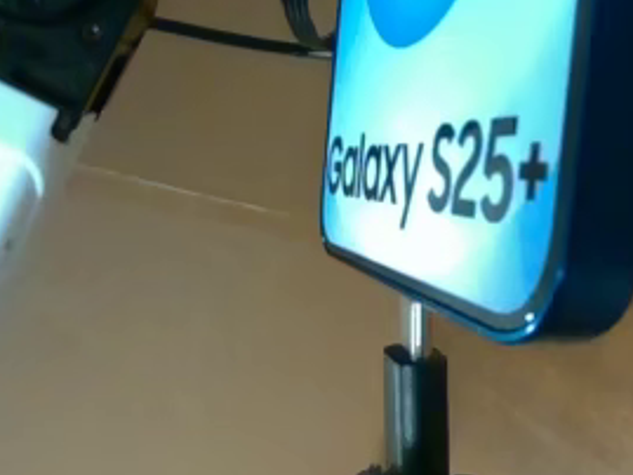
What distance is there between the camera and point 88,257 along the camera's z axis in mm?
854

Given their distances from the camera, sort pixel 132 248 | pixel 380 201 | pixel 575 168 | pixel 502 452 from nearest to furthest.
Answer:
pixel 575 168 → pixel 380 201 → pixel 502 452 → pixel 132 248

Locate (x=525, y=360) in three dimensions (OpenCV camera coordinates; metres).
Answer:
(0.172, 0.101, 0.609)

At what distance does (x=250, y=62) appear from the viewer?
33.61 inches

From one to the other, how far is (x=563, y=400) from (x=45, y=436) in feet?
1.885

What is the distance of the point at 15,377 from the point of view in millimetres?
857

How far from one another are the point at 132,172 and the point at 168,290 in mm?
132

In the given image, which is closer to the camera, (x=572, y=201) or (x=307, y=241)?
(x=572, y=201)

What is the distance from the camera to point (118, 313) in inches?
33.98

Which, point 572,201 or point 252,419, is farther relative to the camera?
point 252,419

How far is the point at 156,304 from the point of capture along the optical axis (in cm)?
86.7

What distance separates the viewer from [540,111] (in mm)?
54

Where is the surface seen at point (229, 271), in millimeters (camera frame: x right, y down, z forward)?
(-92, 38, 874)

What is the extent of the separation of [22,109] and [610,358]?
0.403 meters

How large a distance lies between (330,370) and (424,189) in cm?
84.1

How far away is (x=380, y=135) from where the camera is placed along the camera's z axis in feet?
0.294

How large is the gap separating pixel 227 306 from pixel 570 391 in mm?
447

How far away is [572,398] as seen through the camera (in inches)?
20.64

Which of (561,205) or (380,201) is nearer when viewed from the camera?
(561,205)

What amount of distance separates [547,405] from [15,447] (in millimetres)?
582

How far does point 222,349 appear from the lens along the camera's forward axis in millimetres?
881

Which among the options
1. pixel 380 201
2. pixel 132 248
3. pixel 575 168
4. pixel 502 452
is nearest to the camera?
pixel 575 168

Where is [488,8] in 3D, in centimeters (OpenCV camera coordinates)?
(1.5, -2.0, 6.4)
